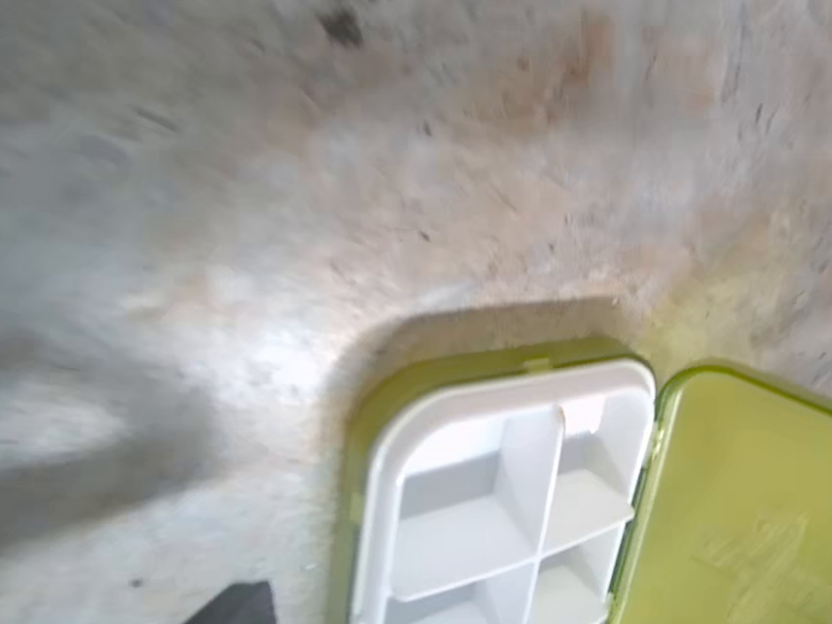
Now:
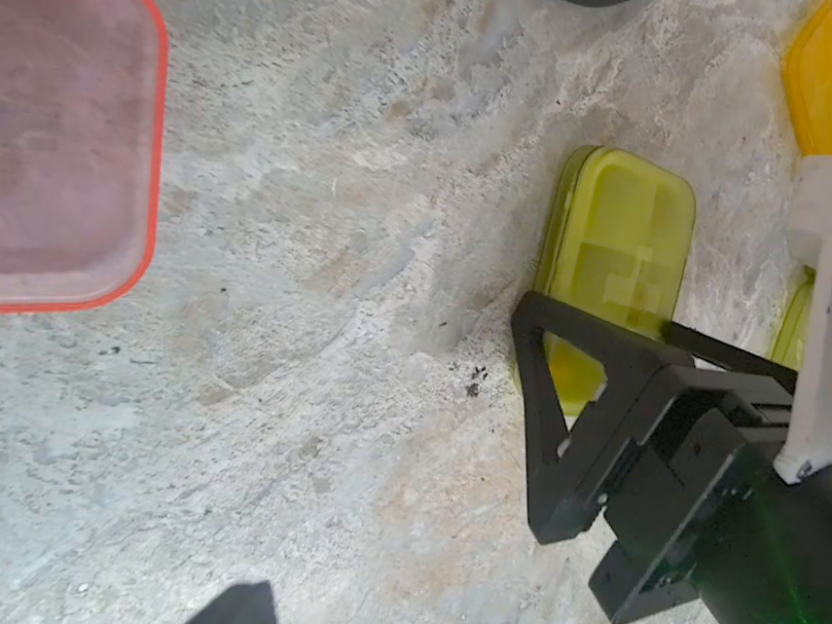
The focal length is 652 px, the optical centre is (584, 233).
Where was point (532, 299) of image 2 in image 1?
moved
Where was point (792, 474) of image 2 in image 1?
moved
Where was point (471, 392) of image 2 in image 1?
[340, 31]
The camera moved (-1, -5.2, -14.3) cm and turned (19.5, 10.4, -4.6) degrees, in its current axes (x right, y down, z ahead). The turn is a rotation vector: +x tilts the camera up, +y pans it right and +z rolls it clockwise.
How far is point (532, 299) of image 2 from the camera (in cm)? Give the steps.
Match in image 1: it moved, so can't triangulate
Estimated depth ~ 22.9 cm
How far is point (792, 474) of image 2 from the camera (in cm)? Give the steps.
Match in image 1: it moved, so can't triangulate
Estimated depth ~ 17.7 cm
